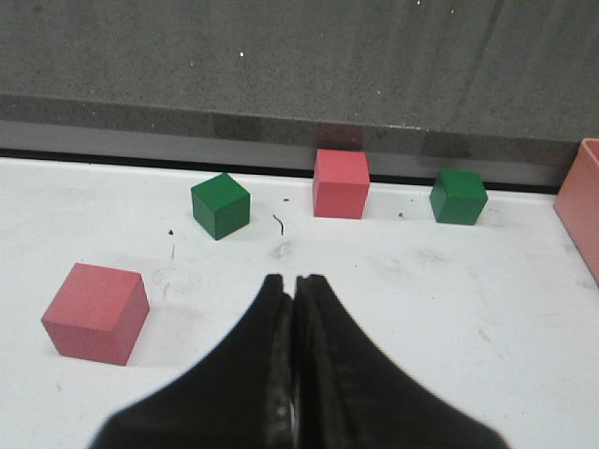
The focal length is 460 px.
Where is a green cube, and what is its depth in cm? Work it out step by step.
Position in the image: (219, 200)
Opposite edges: (209, 180), (234, 230)
Apparent span = sqrt((234 - 209)**2 + (230 - 180)**2) = 56 px
Physical span ~ 6.3 cm
Distance from the camera = focal length * physical span / apparent span = 460 * 6.3 / 56 = 51.8 cm
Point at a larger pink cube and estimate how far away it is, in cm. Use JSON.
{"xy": [577, 203], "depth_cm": 55.7}
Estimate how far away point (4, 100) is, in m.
0.527
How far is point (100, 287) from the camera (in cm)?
39.1
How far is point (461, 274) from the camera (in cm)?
51.5
